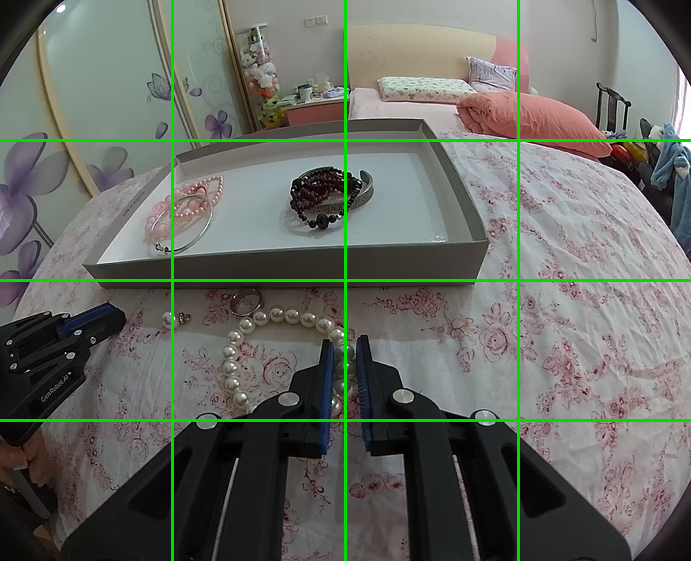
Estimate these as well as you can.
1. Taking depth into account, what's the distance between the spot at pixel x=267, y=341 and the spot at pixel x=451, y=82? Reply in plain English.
Best guess: 202.6cm.
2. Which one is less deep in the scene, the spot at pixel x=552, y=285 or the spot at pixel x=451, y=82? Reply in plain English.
That would be the spot at pixel x=552, y=285.
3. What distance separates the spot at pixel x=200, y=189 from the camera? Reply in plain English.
That's 23.5cm.
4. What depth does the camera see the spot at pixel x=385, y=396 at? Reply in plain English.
About 8.1cm from the camera.
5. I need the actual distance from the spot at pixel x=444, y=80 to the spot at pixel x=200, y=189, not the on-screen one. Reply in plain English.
It comes to 192.7cm.
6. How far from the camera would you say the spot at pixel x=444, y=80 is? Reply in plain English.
Roughly 138.3cm.
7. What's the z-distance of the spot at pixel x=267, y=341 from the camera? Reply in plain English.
Looks like 13.6cm.
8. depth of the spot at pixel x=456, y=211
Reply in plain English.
Roughly 16.4cm from the viewpoint.
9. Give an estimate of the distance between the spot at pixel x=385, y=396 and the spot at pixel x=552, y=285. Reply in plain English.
Around 13.8cm.
